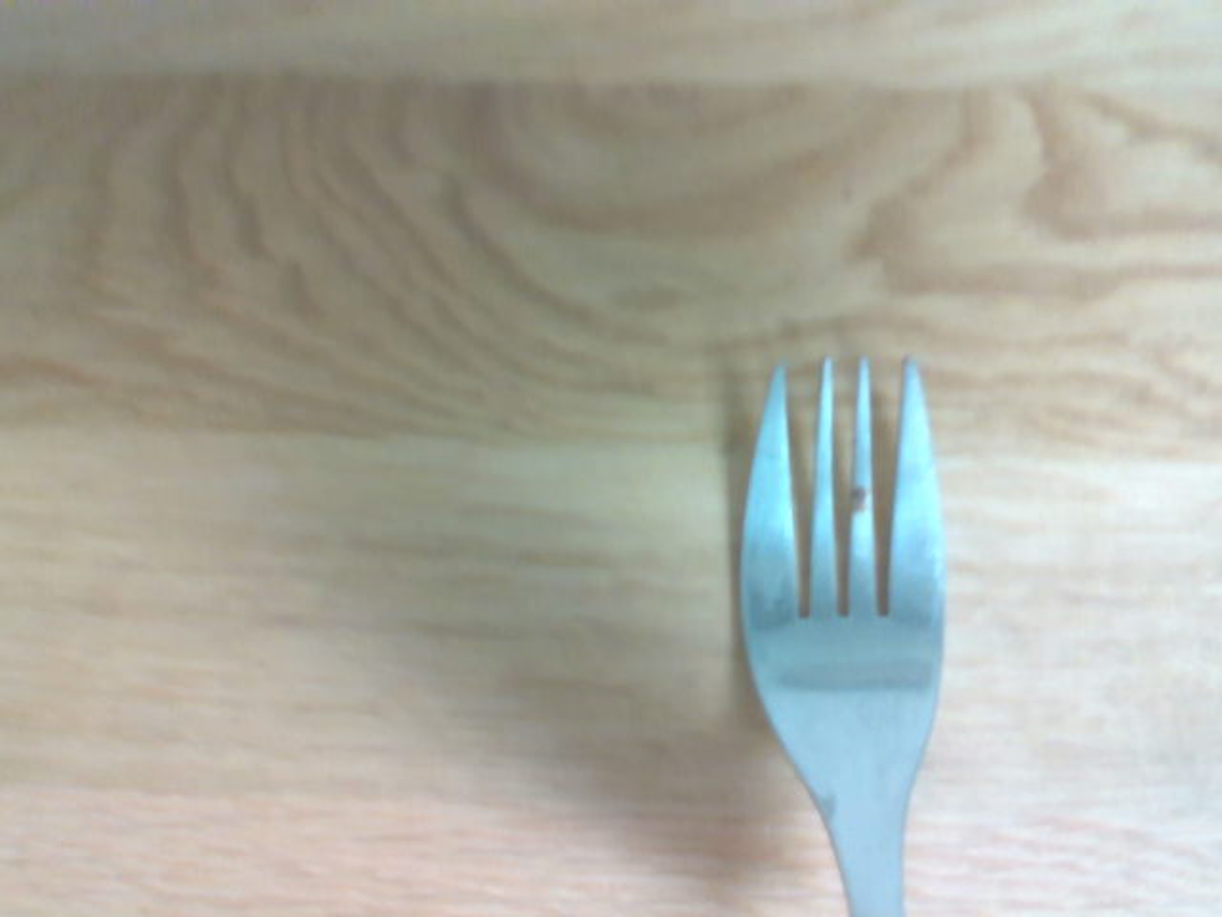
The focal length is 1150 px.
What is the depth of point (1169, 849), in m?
0.174
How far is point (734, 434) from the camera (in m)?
0.176
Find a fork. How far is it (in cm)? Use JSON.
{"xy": [846, 682], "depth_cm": 16.2}
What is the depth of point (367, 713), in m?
0.175
